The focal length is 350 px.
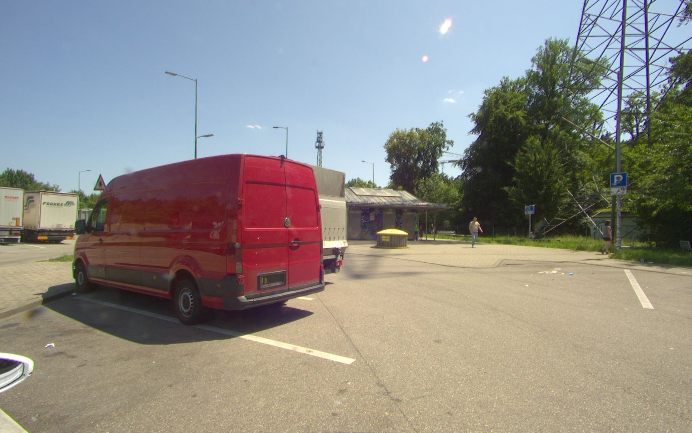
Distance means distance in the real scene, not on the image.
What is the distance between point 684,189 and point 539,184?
1869cm

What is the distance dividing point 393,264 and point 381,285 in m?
4.99

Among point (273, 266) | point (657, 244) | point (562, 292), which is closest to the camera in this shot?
point (273, 266)

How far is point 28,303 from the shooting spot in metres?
6.60

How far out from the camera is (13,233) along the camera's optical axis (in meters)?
25.2

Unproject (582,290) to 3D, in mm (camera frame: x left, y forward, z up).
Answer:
(-5487, 8224, -1511)

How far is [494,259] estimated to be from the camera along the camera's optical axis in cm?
1586

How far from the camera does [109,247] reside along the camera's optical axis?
7.11 metres

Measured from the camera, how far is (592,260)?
50.0ft

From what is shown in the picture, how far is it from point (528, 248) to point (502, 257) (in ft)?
22.9

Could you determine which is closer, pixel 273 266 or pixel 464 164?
pixel 273 266

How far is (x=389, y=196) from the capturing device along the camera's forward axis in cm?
3082

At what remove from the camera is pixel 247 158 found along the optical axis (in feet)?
16.7

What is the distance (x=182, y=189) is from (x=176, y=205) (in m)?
0.26

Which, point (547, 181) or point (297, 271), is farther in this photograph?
point (547, 181)

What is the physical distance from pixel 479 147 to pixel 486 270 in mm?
44638

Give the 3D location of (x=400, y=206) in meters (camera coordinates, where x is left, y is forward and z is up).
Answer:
(-4.27, 28.09, 1.27)

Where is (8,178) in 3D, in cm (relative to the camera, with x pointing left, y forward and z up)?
(6248, 6544, 791)

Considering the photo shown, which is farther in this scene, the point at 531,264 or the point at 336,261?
the point at 531,264

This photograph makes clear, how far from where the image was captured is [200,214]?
5.35 metres

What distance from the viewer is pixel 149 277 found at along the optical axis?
6055 mm

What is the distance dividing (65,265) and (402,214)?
23.3 meters

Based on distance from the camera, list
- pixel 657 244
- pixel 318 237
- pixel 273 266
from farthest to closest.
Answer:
pixel 657 244, pixel 318 237, pixel 273 266
